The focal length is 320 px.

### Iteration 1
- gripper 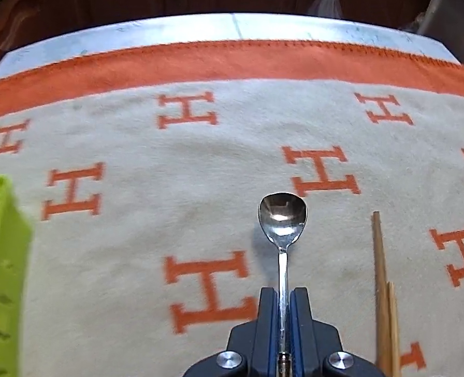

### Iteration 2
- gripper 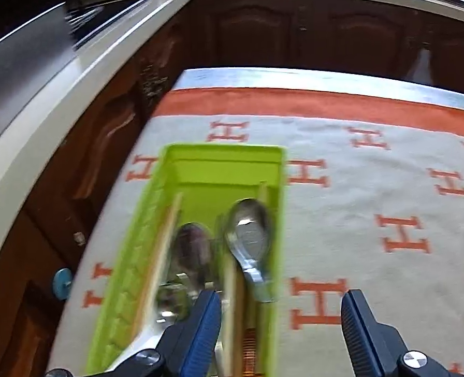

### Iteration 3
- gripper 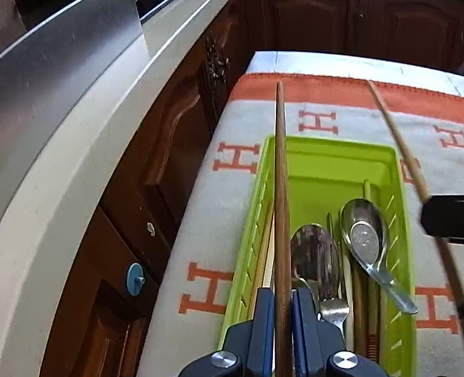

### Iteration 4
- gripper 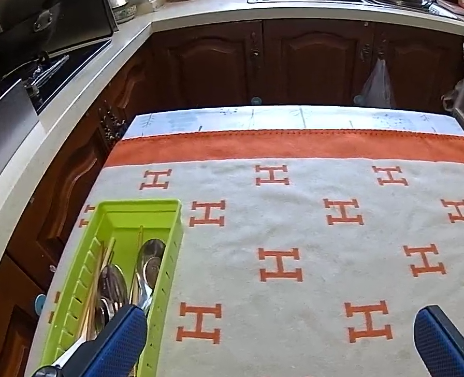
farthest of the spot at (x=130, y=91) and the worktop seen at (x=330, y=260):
the spot at (x=130, y=91)
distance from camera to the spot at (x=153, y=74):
995 millimetres
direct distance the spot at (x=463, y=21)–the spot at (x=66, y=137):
1286 millimetres
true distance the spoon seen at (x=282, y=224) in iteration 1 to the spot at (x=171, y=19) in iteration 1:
328 millimetres
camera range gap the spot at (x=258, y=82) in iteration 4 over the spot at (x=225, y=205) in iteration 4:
618 millimetres
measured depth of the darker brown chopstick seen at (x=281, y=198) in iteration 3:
146 millimetres
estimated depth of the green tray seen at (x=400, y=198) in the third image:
220 millimetres
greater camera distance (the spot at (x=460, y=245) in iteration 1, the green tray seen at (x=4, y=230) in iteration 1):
the spot at (x=460, y=245) in iteration 1
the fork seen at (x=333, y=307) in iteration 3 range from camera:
191 millimetres
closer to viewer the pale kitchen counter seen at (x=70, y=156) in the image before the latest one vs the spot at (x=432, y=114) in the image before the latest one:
the pale kitchen counter seen at (x=70, y=156) in the image before the latest one
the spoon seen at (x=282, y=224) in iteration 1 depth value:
177 millimetres
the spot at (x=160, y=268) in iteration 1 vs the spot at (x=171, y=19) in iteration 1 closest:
the spot at (x=160, y=268) in iteration 1
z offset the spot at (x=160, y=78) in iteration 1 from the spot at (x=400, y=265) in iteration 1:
105 millimetres
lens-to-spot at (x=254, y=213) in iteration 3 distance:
236 millimetres
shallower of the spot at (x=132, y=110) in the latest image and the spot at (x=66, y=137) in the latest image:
the spot at (x=66, y=137) in the latest image
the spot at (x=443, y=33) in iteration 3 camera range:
753 millimetres
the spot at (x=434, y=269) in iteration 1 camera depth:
170 millimetres
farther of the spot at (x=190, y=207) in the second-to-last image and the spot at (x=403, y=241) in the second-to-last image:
the spot at (x=190, y=207) in the second-to-last image
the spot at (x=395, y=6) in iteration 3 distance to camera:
744 millimetres
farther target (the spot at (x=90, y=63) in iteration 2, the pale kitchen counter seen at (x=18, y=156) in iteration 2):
the spot at (x=90, y=63) in iteration 2
